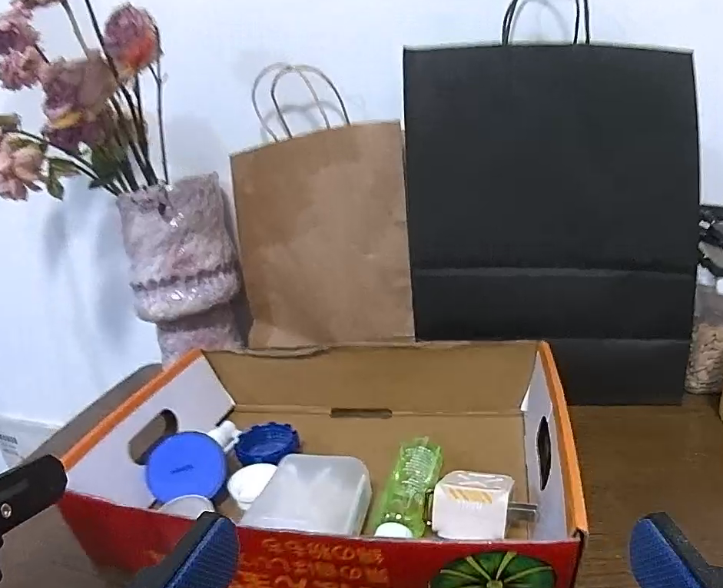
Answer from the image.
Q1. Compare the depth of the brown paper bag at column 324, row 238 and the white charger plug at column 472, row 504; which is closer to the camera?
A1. white charger plug

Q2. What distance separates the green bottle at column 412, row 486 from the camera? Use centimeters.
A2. 26.9

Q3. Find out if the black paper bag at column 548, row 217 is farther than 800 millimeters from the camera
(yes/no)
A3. No.

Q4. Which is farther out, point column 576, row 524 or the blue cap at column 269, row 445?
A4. blue cap at column 269, row 445

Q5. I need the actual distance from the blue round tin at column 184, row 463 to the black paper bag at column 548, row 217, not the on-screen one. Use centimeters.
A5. 34.4

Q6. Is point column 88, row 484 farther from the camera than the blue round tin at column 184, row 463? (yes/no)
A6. No.

